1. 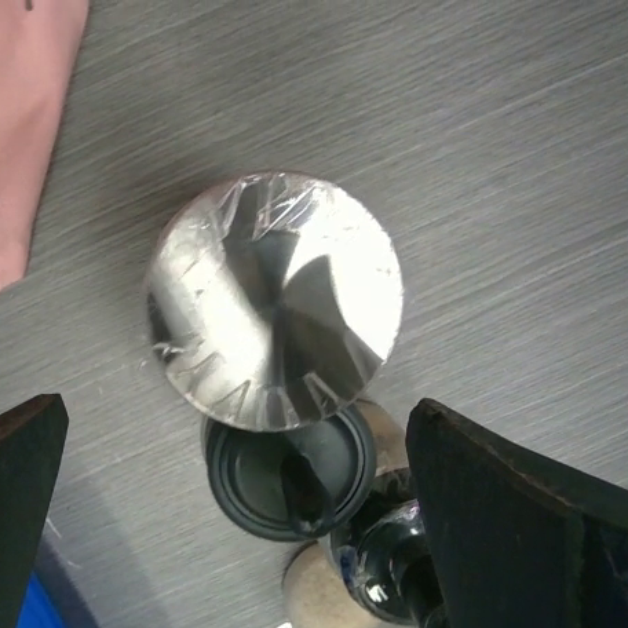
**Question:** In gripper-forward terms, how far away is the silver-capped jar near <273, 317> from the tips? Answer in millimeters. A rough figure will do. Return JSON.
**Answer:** {"result_mm": 20}

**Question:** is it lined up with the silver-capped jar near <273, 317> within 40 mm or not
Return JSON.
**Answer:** {"result": true}

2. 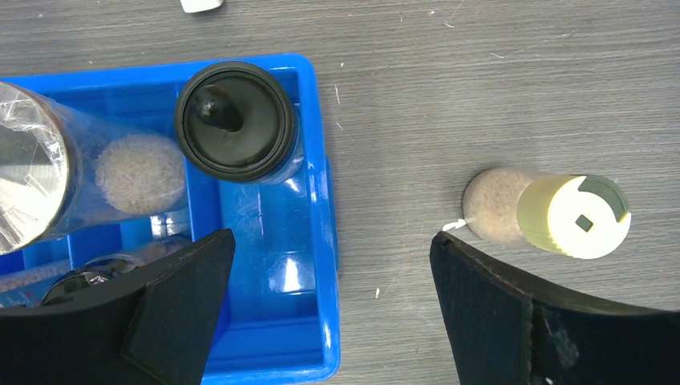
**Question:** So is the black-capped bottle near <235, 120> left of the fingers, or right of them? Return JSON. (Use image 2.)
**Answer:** {"result": "left"}

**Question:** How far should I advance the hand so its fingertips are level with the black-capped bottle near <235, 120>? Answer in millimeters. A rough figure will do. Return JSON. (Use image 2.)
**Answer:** {"result_mm": 46}

